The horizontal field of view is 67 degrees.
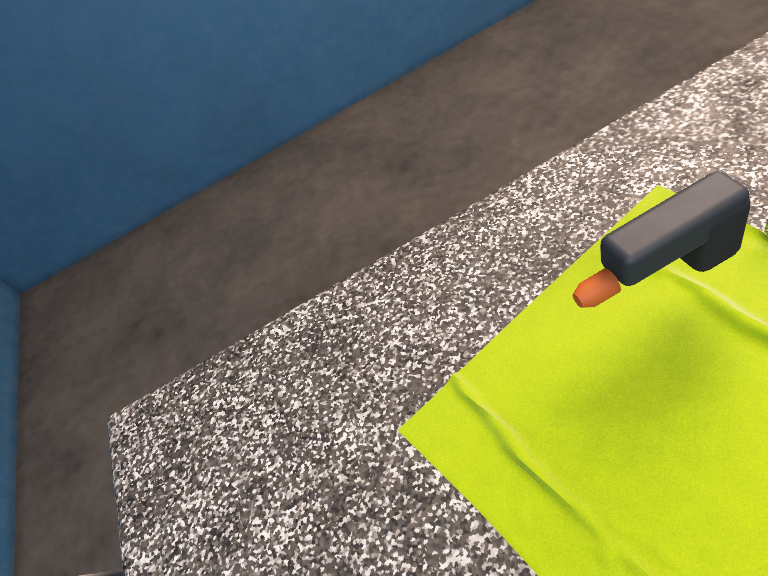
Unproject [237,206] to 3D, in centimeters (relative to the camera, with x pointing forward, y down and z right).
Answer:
(237.0, -33.4, -60.0)

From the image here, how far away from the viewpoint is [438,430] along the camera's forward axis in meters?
0.664

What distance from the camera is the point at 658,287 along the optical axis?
26.92 inches

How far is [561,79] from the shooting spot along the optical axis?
86.70 inches

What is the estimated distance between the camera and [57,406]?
200.7cm

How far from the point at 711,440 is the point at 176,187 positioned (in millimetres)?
2317

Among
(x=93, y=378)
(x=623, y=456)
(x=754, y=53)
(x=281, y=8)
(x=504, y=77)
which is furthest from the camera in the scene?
(x=504, y=77)

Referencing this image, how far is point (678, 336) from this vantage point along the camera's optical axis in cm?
64.1

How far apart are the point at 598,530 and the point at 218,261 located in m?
1.878

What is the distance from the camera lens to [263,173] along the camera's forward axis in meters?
2.451

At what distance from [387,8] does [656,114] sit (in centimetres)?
176.3

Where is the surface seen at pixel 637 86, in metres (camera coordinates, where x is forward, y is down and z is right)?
(2.048, -0.713, 0.897)

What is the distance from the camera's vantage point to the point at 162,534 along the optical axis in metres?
0.697

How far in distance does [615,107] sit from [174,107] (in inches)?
64.48

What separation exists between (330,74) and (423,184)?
71.1 cm

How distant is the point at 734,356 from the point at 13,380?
2.320 meters

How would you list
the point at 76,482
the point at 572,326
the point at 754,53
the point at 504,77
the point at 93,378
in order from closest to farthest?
the point at 572,326 → the point at 754,53 → the point at 76,482 → the point at 93,378 → the point at 504,77

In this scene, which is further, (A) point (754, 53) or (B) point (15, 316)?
(B) point (15, 316)

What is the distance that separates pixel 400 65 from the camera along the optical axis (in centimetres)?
252.1

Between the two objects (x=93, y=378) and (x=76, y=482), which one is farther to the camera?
(x=93, y=378)

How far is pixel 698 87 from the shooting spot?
859 mm

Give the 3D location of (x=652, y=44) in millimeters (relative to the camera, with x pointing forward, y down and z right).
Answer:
(2157, -908, 1001)

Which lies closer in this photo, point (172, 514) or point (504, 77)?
point (172, 514)
